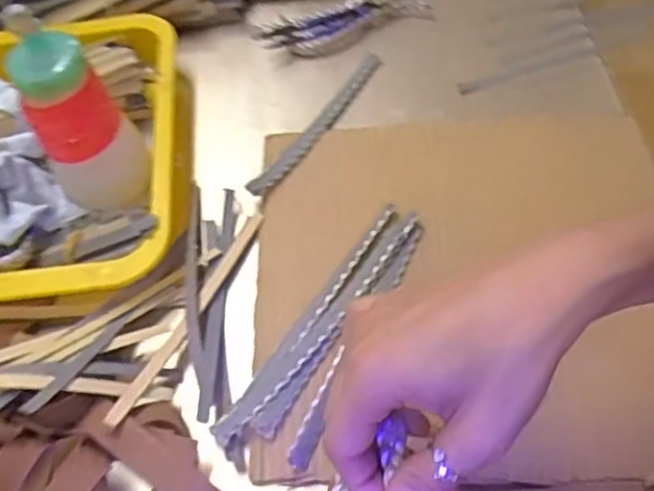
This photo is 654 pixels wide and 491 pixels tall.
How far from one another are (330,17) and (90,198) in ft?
0.856

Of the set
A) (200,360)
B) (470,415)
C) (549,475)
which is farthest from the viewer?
(200,360)

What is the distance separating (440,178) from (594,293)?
23.7cm

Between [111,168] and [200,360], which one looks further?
[111,168]

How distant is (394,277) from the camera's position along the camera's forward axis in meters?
0.448

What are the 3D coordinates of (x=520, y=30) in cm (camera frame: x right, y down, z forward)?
(16.9, -18.7, 57.5)

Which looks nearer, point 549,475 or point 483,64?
point 549,475

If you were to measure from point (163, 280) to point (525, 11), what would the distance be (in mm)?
390

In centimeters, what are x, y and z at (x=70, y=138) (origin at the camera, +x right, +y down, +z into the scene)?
(-16.4, -6.9, 43.1)

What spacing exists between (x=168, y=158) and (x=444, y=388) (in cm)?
30.1

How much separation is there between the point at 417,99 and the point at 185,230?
0.695ft

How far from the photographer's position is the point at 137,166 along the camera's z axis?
0.504 meters

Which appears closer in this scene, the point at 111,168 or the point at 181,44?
the point at 111,168

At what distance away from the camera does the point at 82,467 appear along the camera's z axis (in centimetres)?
37.1

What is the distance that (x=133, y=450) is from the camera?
15.07 inches

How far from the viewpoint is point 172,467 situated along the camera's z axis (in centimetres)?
38.2

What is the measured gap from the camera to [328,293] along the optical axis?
44.4 cm

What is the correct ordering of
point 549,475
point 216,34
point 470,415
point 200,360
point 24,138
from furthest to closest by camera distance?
point 216,34
point 24,138
point 200,360
point 549,475
point 470,415

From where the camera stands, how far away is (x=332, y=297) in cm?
44.1

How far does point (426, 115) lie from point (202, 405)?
0.276m

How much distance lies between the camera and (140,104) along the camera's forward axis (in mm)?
520

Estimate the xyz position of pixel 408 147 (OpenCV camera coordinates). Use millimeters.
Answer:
(62, -74, 507)

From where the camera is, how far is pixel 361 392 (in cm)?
26.4
